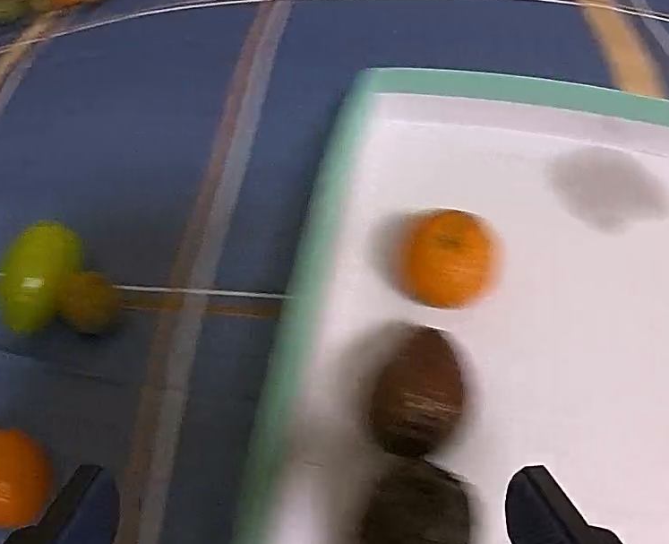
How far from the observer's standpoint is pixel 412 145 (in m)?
0.240

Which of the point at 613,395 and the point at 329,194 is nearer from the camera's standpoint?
the point at 613,395

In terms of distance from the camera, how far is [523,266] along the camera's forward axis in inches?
7.91

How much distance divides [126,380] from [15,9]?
401mm

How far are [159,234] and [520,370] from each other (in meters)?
0.161

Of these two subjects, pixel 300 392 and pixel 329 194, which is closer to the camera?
pixel 300 392

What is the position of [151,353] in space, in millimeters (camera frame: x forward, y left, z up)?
(205, 71, -31)

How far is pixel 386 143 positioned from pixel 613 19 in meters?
0.181

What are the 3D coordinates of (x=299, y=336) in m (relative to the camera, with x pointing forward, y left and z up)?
(0.176, 0.011, -0.021)

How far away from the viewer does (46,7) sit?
39.9cm

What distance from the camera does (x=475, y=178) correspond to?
226 millimetres

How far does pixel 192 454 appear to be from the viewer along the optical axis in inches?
7.12

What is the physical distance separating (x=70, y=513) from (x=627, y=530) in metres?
0.161

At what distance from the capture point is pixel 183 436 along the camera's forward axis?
7.27 inches

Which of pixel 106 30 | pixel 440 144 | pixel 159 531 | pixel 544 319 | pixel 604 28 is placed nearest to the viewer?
pixel 159 531

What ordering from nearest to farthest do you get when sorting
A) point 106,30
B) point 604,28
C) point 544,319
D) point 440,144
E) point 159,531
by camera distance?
1. point 159,531
2. point 544,319
3. point 440,144
4. point 604,28
5. point 106,30

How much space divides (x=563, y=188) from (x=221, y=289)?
0.149 metres

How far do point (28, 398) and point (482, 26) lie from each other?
299 mm

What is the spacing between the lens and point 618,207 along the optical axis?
0.210 m

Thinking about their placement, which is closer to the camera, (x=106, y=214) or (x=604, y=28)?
(x=106, y=214)

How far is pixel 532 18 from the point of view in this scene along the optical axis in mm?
285

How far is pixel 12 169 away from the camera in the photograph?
11.06 inches

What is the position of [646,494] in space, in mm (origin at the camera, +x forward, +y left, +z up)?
(150, -104, -70)
